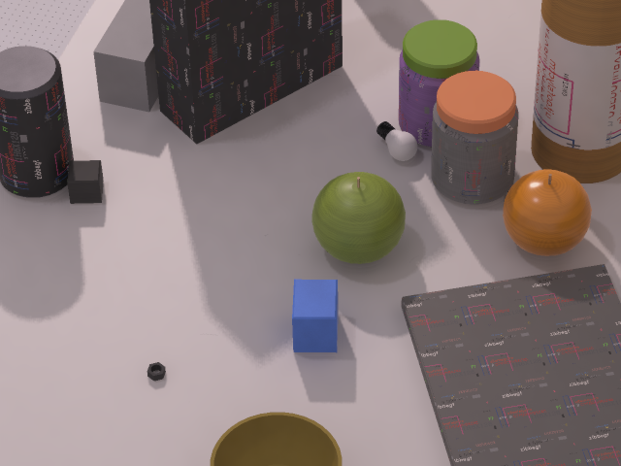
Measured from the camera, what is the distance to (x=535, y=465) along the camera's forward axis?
62.68 inches

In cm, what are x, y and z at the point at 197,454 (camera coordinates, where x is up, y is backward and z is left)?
(-17.0, -162.1, 8.7)

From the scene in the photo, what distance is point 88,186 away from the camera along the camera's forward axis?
180.0 cm

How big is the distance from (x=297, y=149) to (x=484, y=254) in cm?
20.5

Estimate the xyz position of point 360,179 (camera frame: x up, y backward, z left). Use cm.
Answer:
(4.4, -172.9, -4.1)

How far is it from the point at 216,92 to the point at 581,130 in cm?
31.8

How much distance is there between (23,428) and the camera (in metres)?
1.643

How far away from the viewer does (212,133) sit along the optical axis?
1.869 m

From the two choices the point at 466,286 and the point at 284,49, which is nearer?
the point at 466,286

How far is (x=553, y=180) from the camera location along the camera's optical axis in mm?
1728

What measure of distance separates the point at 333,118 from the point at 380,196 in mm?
184

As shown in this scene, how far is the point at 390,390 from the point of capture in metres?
1.662

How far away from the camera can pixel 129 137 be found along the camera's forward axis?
187.3 cm

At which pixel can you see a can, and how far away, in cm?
[33, 123], 175.6 cm

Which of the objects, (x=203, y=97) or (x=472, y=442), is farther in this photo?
(x=203, y=97)

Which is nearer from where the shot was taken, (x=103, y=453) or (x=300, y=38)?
(x=103, y=453)

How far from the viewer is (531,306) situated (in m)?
1.705

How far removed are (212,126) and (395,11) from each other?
0.775 feet
